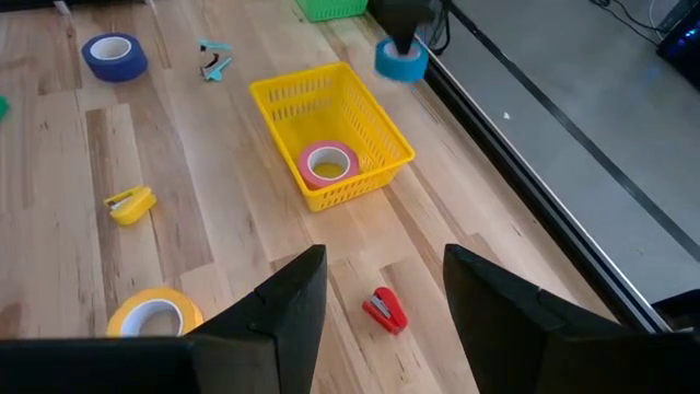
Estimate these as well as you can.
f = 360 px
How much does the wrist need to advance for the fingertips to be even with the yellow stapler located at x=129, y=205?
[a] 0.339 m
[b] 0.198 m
[b] 0.198 m
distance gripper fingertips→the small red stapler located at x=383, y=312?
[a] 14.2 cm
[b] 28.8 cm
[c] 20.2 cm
[c] 20.2 cm
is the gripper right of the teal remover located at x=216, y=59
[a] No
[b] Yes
[b] Yes
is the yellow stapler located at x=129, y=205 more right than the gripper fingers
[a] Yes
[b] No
[b] No
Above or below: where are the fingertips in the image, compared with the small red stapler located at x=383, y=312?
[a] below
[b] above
[b] above
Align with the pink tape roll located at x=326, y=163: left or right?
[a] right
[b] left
[b] left
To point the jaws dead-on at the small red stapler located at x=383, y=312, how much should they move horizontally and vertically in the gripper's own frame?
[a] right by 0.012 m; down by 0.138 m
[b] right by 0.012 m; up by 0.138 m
[a] right by 0.012 m; down by 0.138 m
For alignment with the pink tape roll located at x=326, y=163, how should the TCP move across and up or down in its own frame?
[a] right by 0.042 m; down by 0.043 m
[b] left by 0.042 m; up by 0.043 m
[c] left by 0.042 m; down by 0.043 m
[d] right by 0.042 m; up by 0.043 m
[c] left by 0.042 m; down by 0.043 m
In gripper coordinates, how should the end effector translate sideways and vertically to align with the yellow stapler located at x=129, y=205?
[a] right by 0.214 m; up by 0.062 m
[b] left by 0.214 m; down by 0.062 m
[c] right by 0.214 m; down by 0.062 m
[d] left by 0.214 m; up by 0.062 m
[b] left by 0.214 m; down by 0.062 m
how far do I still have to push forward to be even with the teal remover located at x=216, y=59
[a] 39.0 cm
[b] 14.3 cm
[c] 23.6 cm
[a] 39.0 cm
